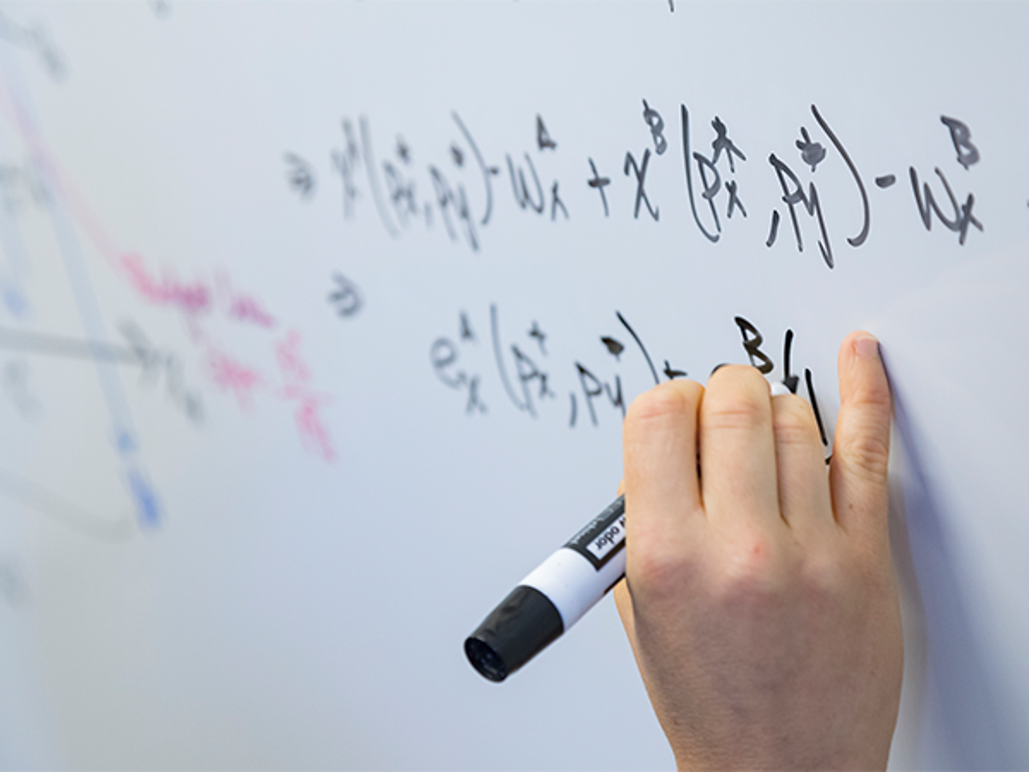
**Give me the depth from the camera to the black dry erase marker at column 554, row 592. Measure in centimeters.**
About 30.3 centimeters.

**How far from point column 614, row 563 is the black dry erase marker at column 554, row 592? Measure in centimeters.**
About 2.0 centimeters.

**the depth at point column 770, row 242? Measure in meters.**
About 0.325 meters.

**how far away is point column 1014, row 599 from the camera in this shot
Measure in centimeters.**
About 30.6 centimeters.

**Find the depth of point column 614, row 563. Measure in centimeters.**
About 31.2 centimeters.

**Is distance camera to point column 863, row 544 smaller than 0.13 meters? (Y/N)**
N.

